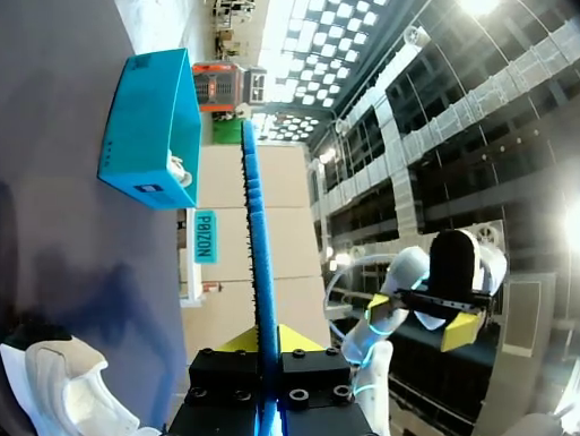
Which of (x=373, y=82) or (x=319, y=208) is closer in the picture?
(x=373, y=82)

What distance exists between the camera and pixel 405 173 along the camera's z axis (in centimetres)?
517.7

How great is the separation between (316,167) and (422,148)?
14.511ft

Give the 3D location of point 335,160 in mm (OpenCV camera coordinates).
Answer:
(1610, -2043, 8203)

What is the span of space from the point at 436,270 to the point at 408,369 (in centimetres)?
643.7

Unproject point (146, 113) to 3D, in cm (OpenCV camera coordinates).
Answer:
(-25.6, -19.6, 35.0)

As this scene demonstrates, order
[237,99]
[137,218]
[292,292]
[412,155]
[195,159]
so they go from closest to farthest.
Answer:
[137,218]
[195,159]
[292,292]
[237,99]
[412,155]

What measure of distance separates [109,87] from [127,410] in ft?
1.72

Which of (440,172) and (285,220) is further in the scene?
(440,172)

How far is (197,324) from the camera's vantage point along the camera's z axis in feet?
6.35

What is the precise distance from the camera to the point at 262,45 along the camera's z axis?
18.826ft

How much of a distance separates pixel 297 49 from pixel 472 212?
6.28 m

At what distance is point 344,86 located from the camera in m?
7.30

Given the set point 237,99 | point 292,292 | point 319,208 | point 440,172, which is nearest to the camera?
point 292,292

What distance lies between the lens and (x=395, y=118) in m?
5.44

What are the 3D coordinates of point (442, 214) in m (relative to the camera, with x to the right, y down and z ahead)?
(3.348, -0.130, 4.472)

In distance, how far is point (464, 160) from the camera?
3.91m

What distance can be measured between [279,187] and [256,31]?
5.81 metres

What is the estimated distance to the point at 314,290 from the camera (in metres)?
2.34

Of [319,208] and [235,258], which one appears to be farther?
[319,208]

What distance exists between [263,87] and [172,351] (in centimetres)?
365.5

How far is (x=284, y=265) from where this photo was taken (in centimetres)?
237.8

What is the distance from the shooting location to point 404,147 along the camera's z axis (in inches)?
202.12
